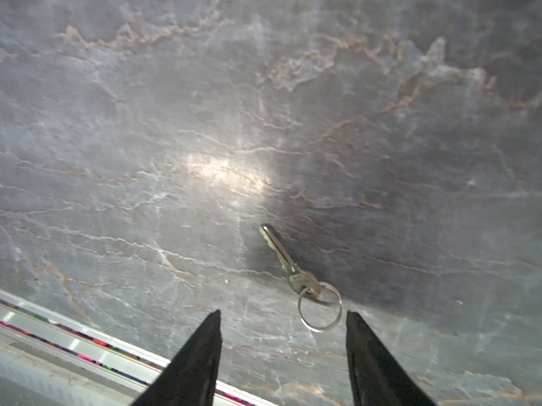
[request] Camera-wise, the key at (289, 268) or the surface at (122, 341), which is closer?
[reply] the key at (289, 268)
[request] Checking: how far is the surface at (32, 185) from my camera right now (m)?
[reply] approximately 0.127 metres
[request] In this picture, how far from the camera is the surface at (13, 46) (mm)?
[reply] approximately 97 millimetres
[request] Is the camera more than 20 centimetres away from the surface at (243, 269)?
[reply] no
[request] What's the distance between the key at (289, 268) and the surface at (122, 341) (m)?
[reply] approximately 0.150 metres
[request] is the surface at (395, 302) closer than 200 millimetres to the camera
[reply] yes
